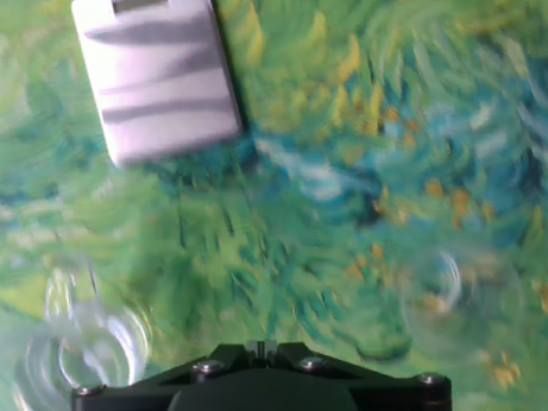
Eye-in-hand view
[INFO] depth of the surface at (126,109): 41 cm.
[INFO] the surface at (327,352) depth: 43 cm.
[INFO] depth at the surface at (300,298): 43 cm.
